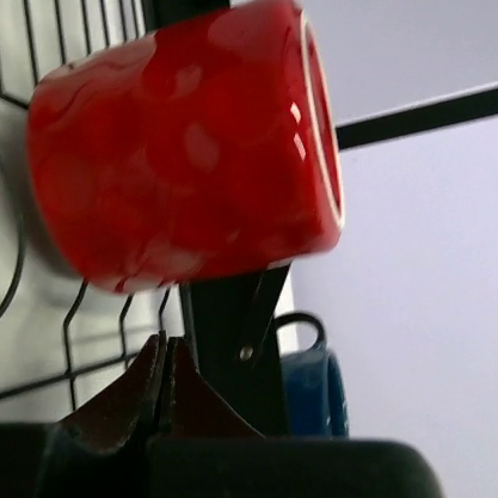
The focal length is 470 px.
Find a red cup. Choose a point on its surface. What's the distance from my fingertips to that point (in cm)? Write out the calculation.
Where the fingertips would meet: at (168, 345), depth ≈ 14.9 cm
Red cup: at (183, 143), depth ≈ 12.6 cm
Ahead = object depth - fingertip depth = 12.6 - 14.9 = -2.3 cm
Right of the fingertips ≈ 0.5 cm
Down from the fingertips ≈ -5.7 cm
Distance = √(ahead² + right² + down²) = √((-2.3)² + 0.5² + (-5.7)²) = 6.2 cm
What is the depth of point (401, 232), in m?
0.629
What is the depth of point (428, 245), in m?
0.614
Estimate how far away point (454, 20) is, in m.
0.484
